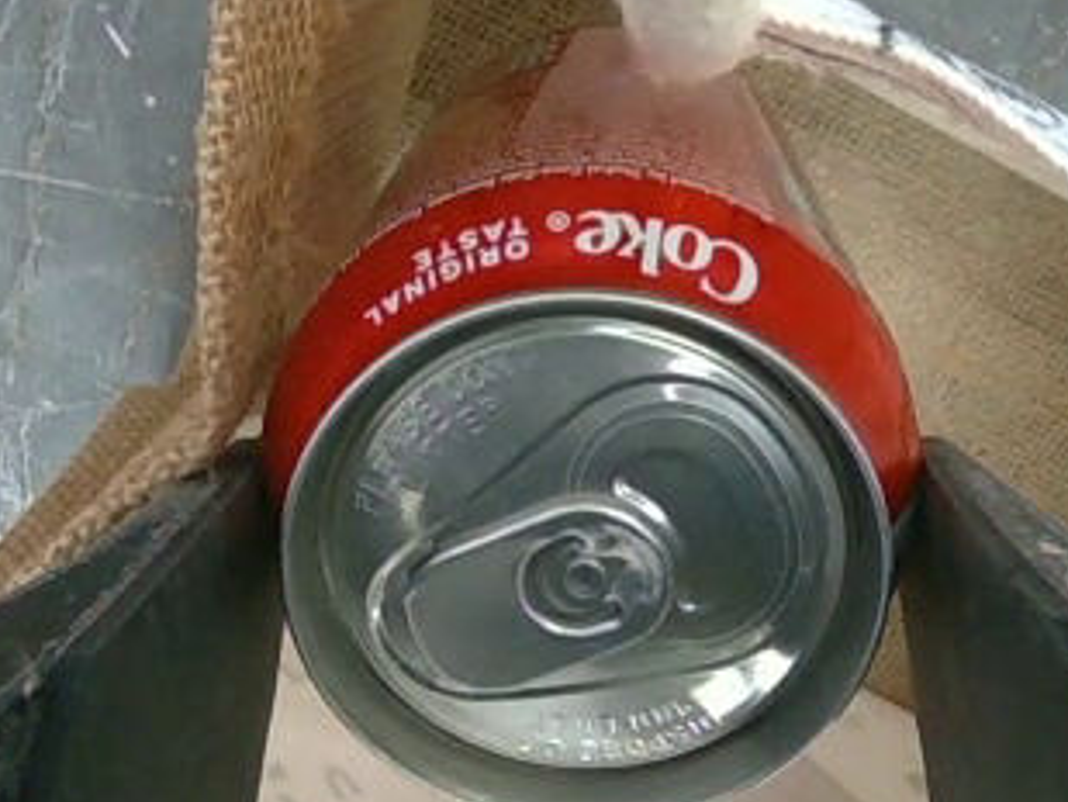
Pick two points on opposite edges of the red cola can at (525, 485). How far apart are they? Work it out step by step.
True size ≈ 5.9 cm
Edges: (292, 619), (862, 292)
Size in pixels = √((862 − 292)² + (619 − 292)²) = 657 px
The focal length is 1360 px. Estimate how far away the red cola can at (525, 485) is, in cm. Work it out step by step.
Distance from the camera = focal length × true size / size in pixels = 1360 × 5.9 / 657 = 12.2 cm
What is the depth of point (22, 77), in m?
0.272
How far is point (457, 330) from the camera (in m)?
0.113
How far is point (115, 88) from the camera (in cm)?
27.2
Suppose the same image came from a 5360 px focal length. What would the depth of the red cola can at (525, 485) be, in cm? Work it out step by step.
Distance from the camera = focal length × true size / size in pixels = 5360 × 5.9 / 657 = 48.1 cm
